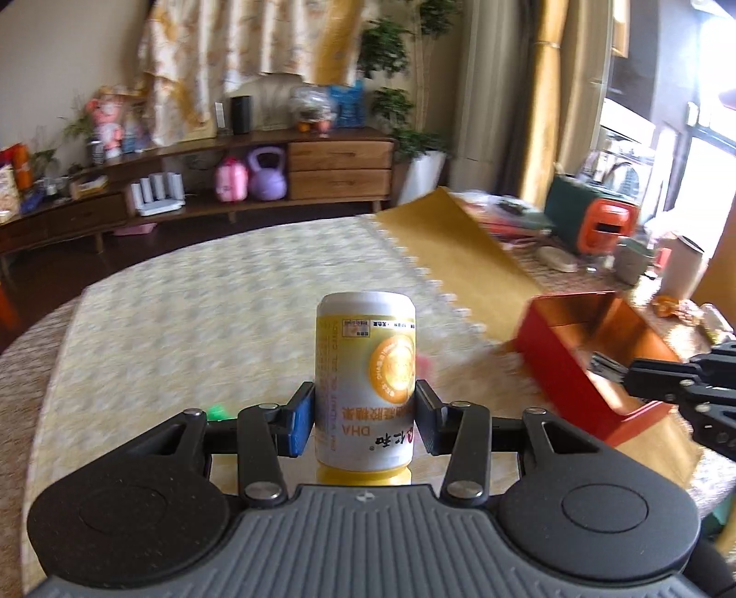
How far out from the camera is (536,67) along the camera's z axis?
1183 millimetres

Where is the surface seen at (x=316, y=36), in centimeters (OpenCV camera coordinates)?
(-24.0, -134.1, 130.8)

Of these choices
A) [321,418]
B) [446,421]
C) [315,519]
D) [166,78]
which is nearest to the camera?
[315,519]

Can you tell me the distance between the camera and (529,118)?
4.367ft

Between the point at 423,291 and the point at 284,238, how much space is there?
0.848 ft

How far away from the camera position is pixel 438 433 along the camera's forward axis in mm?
99

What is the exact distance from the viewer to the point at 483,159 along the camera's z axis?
161.5cm

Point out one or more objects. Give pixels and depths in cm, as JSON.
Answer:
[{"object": "quilted bench", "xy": [184, 298], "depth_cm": 42.2}, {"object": "open red box", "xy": [551, 354], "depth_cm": 30.9}]

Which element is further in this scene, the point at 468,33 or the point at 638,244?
the point at 468,33

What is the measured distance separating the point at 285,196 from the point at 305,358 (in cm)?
141.8

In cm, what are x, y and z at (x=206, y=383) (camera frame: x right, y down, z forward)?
(-15.9, 7.7, 31.4)

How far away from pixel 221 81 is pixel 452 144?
1263 mm

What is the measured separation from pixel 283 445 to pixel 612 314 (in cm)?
47.5

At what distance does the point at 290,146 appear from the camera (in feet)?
4.722

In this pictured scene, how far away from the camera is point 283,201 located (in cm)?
157.4

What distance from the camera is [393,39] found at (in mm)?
1274

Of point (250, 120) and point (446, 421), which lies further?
point (250, 120)

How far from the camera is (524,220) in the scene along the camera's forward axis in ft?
2.006
